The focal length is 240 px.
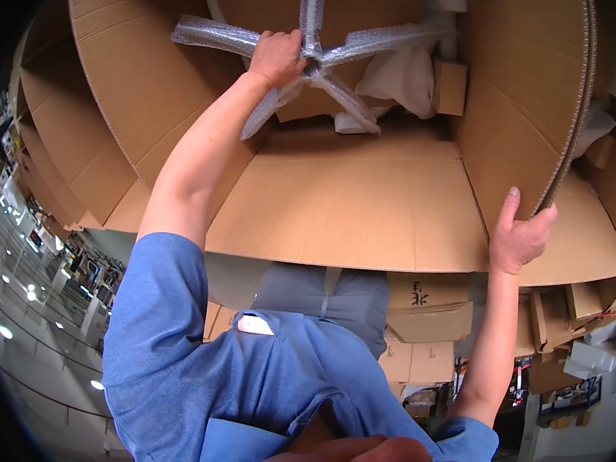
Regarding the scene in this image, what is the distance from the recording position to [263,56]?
323mm

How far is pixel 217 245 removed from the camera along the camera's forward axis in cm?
52.8

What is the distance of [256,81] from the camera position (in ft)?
1.078

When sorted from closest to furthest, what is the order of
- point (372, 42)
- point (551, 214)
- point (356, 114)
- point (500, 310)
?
point (551, 214)
point (500, 310)
point (372, 42)
point (356, 114)

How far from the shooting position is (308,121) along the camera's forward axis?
0.829 metres

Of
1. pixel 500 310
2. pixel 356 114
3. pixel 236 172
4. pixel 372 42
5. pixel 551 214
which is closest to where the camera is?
pixel 551 214

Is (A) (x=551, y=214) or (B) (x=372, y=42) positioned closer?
(A) (x=551, y=214)

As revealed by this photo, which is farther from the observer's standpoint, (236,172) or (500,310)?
(236,172)

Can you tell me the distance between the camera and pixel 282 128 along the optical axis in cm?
85.2

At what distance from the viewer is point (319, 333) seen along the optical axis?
0.333 meters

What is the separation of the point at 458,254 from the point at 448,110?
0.367 m

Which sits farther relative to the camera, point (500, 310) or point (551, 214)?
point (500, 310)

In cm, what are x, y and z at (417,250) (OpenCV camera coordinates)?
(20.5, 3.7, 41.1)

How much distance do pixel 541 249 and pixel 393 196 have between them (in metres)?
0.346

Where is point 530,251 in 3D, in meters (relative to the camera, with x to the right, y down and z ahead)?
(0.305, 0.031, 0.218)

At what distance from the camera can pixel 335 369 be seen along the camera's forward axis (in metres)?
0.257

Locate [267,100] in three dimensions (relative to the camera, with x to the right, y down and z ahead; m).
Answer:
(-0.099, -0.299, 0.482)

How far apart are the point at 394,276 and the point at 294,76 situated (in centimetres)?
149.6

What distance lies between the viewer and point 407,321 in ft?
4.409

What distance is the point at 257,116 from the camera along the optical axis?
536mm

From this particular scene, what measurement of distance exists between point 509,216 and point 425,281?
54.22 inches

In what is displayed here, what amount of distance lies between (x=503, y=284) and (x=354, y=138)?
23.62 inches

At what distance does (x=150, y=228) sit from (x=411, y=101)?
676mm
